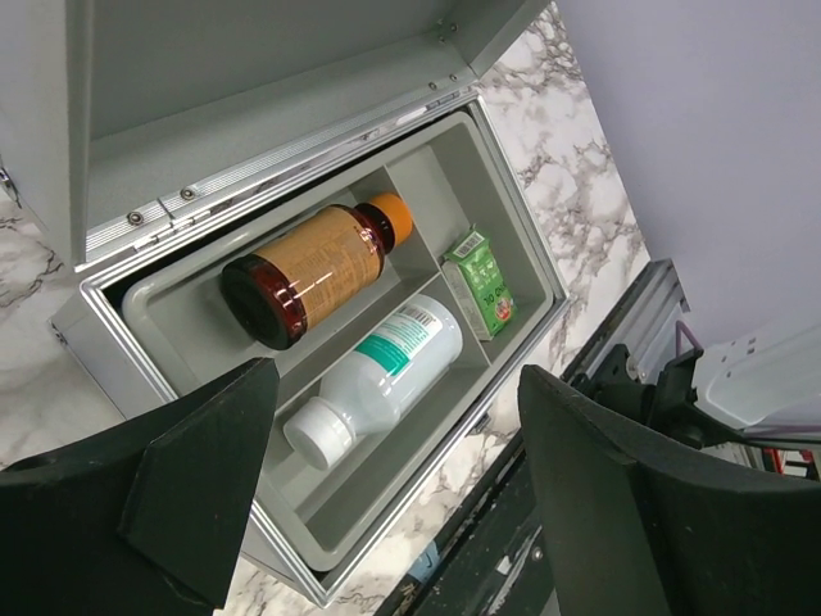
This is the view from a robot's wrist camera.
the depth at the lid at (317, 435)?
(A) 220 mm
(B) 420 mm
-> A
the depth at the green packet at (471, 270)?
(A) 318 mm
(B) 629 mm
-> A
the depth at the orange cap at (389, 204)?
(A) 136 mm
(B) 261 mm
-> B
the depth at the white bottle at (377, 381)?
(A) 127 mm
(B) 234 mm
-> B
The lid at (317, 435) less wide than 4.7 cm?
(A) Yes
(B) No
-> A
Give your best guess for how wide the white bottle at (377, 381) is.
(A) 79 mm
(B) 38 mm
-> B
